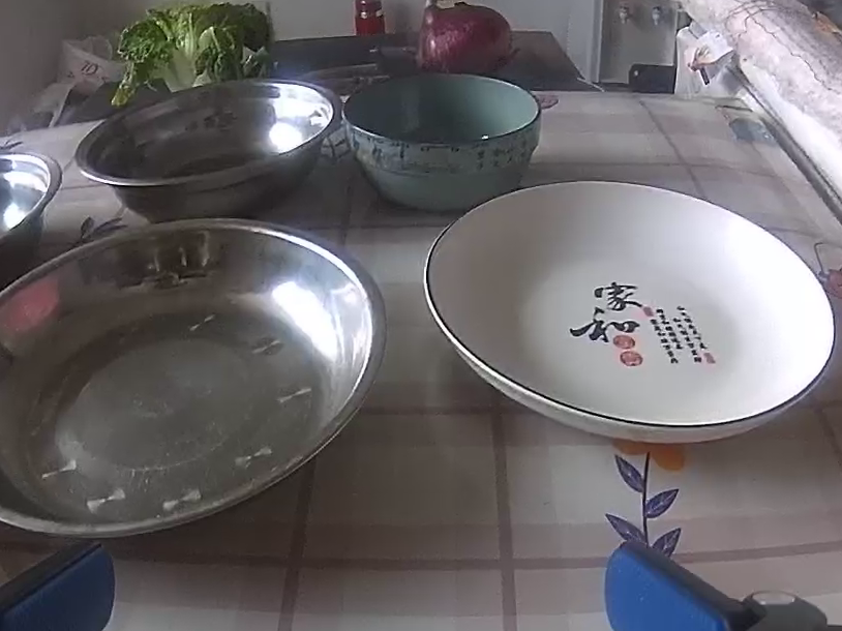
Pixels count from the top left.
Prompt: Can you tell how far the green bowl near (x=446, y=164) is from the camera? Reply in plain English.
Response: Somewhere near 394 mm.

Prompt: Check whether the width of the green bowl near (x=446, y=164) is under 170 mm.
Response: Yes.

Prompt: Find the distance between the green bowl near (x=446, y=164) and the steel bowl near (x=158, y=374). Reply in plain English.
Response: Around 182 mm, point to point.

